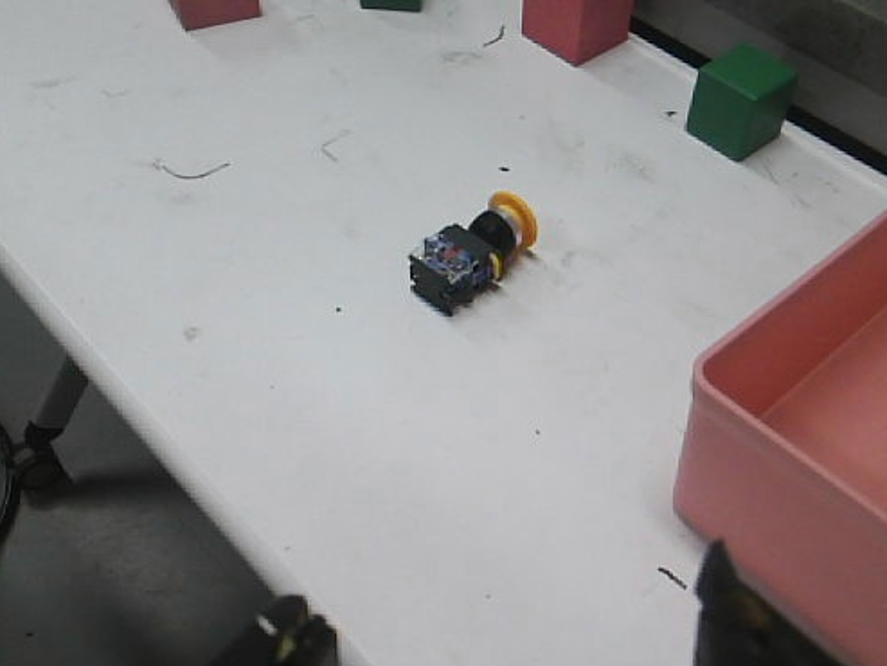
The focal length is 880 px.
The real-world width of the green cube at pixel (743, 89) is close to 62 mm.
